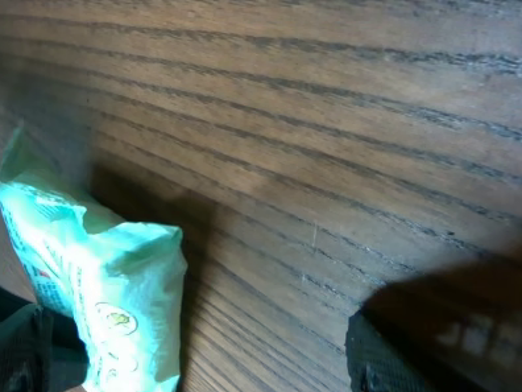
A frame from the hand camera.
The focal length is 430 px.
Q: I need the approach-axis distance from the fingertips to the teal pack. A rough figure will do.
A: 19 millimetres.
Q: In order to align with the teal pack, should the arm translate left or right?
A: Left.
Q: I'm the arm. In my wrist camera, how far is the teal pack above or below where I'm pointing? A rough figure will do.
A: 4 millimetres up.
